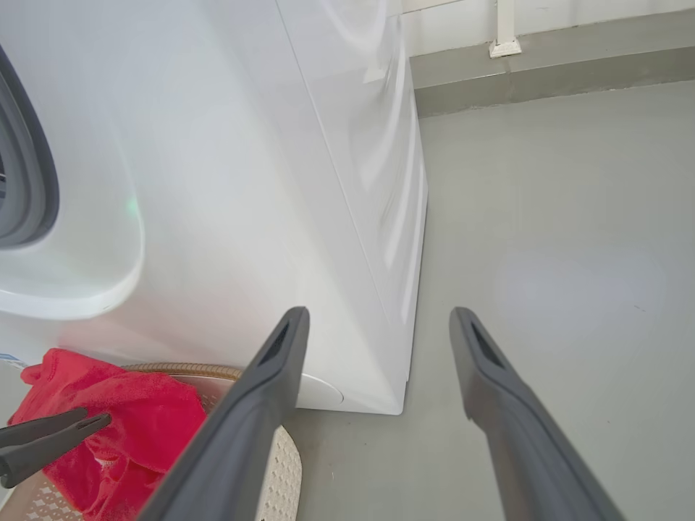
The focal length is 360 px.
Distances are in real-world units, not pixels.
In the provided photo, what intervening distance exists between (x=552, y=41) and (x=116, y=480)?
1.219 m

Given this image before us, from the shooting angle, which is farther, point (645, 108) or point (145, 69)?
point (645, 108)

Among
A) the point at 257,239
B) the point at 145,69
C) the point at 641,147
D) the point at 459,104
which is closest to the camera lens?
the point at 145,69

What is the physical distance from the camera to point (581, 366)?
15.44 inches

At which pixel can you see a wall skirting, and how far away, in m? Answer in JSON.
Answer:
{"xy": [592, 72], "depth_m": 0.796}

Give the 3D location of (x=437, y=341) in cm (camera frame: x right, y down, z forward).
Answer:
(12.2, 11.0, 47.3)

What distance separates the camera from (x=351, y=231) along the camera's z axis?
25.8 cm

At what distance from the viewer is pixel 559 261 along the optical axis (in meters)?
0.511

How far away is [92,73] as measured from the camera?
0.167 m

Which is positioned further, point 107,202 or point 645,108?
point 645,108

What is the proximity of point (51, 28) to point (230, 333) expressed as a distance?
0.735 ft

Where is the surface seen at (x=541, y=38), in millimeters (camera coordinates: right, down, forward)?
(511, -588, 941)

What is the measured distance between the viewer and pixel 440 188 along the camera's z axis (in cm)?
72.3

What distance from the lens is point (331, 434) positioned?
0.422 metres

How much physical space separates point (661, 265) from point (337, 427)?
48.7 cm

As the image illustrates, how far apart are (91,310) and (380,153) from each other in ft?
1.016

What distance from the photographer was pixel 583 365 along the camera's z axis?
15.46 inches

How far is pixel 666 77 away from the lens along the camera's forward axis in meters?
0.760
